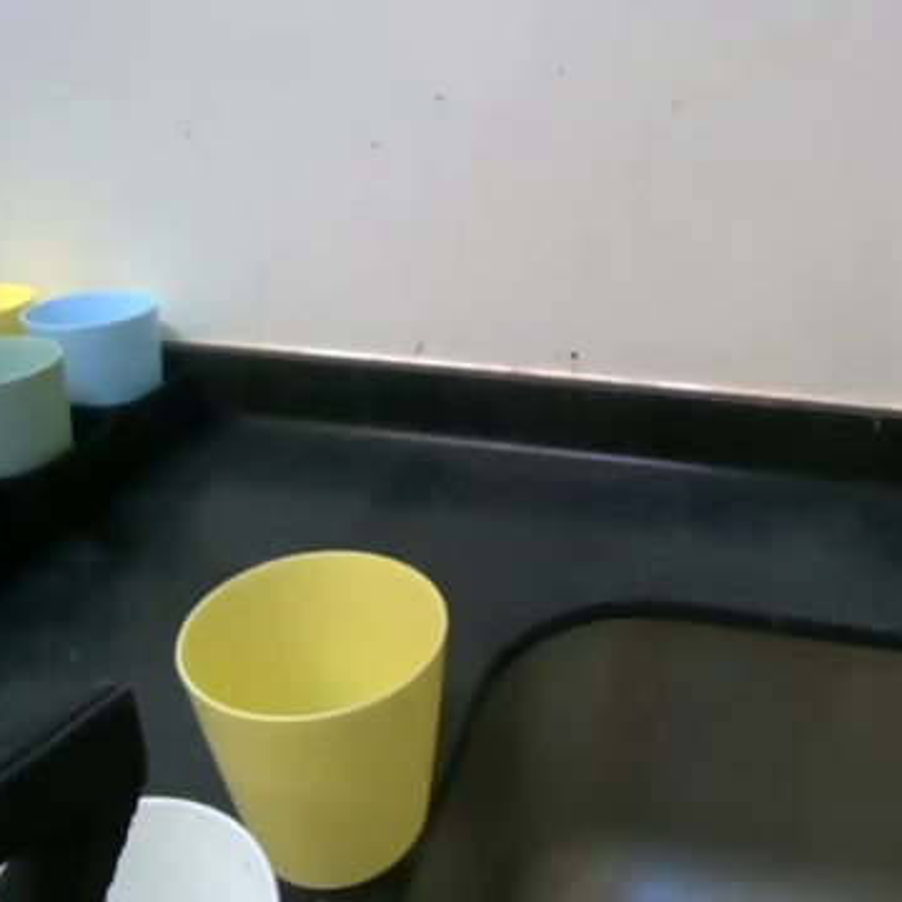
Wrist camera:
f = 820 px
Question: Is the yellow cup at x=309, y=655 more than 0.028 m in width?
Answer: Yes

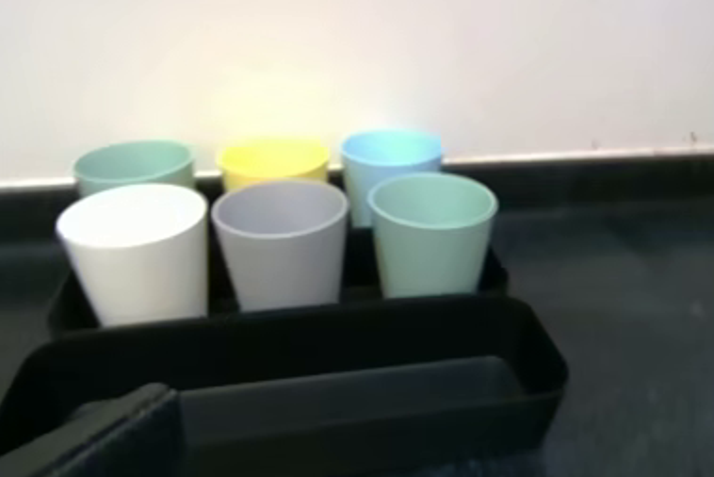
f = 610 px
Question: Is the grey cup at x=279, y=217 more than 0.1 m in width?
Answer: No

